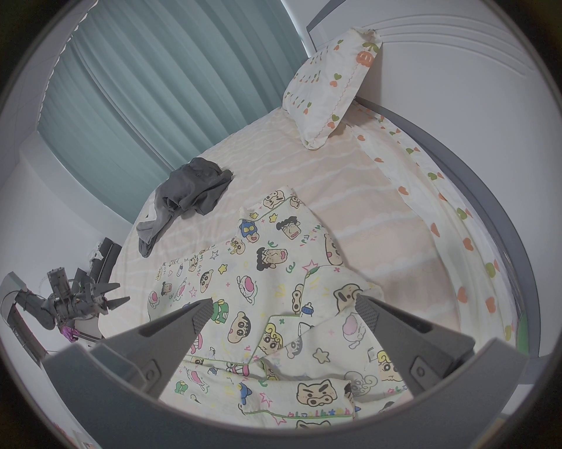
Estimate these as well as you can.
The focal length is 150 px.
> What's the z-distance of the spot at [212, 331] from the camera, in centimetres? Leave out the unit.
23.6
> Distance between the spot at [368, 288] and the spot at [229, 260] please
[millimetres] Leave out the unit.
264
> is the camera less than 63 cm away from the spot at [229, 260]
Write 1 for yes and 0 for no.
1
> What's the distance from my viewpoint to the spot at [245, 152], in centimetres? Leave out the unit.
62.7
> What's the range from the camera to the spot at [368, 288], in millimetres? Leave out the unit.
171
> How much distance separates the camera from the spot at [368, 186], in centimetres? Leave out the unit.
27.0
